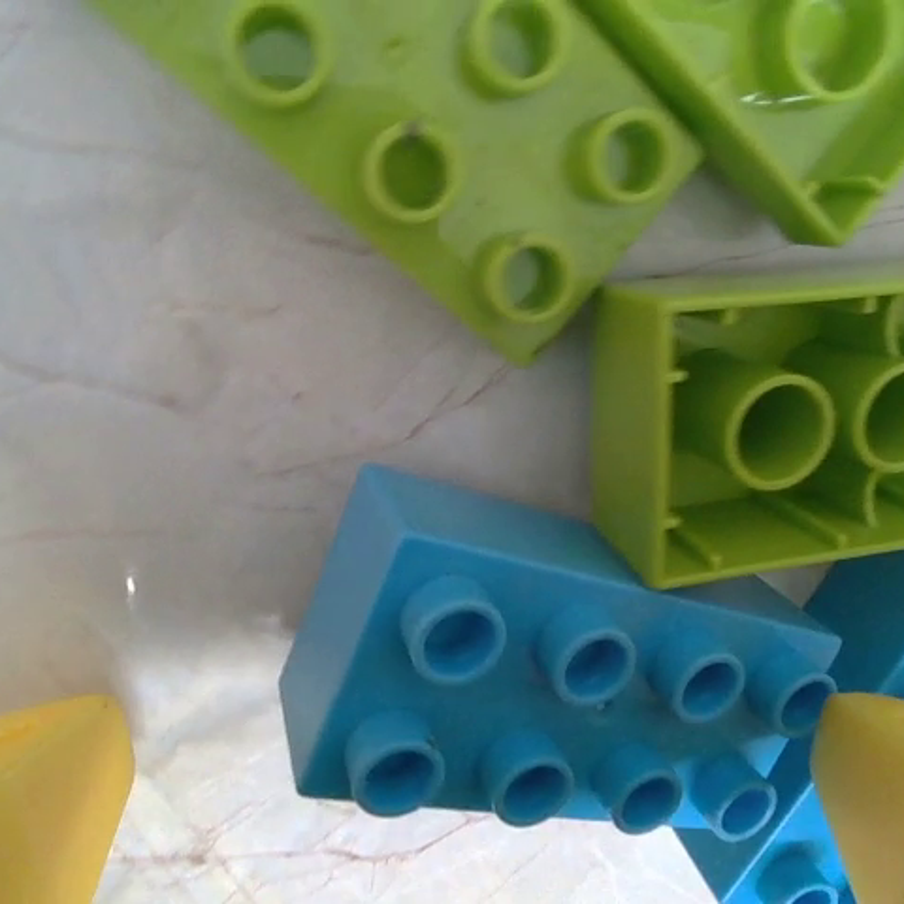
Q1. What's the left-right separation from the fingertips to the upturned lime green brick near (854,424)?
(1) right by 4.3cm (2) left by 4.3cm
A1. (1)

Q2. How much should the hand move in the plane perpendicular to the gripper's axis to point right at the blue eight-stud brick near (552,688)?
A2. Right by 0.9cm, up by 1.5cm

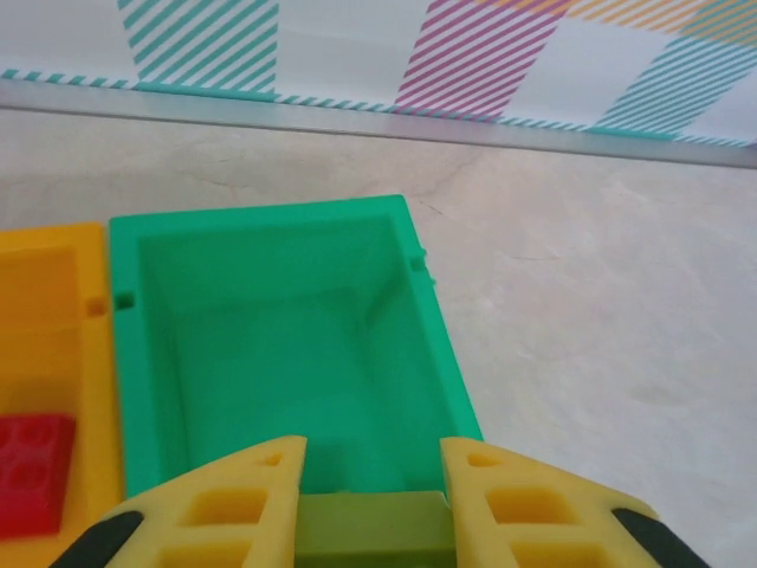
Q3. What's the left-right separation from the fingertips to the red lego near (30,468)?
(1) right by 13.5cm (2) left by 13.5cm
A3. (2)

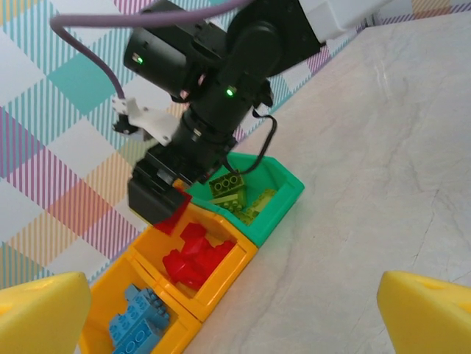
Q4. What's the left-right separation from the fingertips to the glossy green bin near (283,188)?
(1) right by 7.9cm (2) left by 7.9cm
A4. (1)

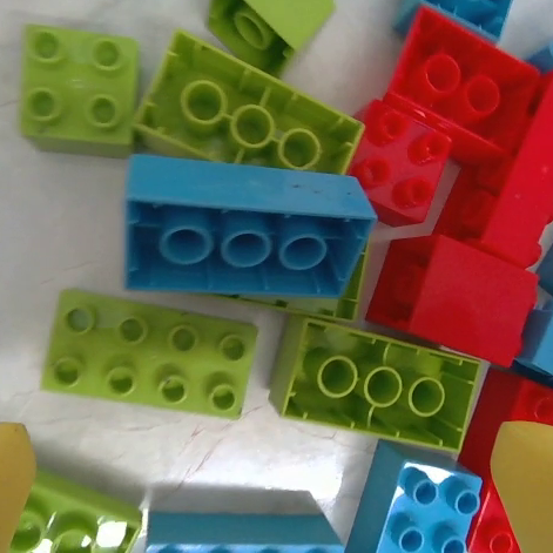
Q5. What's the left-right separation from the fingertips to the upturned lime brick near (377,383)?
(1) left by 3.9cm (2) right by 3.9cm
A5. (2)

